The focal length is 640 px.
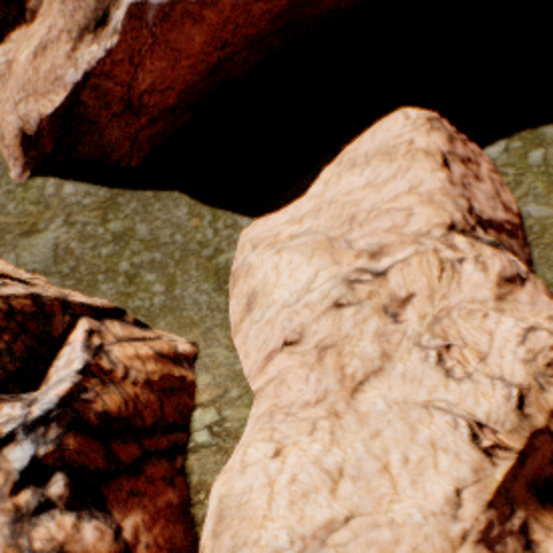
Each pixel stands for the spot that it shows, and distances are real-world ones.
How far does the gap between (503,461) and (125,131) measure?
1824 centimetres

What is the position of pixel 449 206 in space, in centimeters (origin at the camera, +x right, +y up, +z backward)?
(521, 194, -2025)

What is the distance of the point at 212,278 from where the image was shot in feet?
73.4

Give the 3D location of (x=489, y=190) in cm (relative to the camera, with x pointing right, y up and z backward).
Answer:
(721, 272, -2285)

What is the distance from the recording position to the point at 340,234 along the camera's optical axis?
20.2 metres

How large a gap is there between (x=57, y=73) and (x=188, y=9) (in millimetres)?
5666

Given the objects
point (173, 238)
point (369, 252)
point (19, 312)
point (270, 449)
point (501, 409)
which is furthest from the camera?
point (173, 238)

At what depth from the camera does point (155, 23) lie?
2269 cm

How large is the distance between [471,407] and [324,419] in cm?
363

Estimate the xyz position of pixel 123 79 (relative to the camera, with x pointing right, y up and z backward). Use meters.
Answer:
(-5.45, 6.72, -24.09)

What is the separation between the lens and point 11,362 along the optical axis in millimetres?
16163

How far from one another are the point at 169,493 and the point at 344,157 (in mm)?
13689

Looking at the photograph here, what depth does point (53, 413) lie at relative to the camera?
1425 centimetres

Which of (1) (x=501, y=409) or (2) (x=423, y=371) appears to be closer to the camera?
(1) (x=501, y=409)

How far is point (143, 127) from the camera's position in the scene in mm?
25480

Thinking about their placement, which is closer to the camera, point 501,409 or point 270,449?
point 501,409

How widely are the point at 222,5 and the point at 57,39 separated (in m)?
6.38

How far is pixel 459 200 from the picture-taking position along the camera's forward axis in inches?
821

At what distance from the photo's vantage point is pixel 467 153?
78.3ft

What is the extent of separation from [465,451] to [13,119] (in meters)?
21.2

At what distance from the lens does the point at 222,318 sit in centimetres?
2128

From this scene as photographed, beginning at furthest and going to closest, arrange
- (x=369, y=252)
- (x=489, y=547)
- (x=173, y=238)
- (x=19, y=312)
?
(x=173, y=238), (x=369, y=252), (x=19, y=312), (x=489, y=547)

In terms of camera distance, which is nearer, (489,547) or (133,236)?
(489,547)
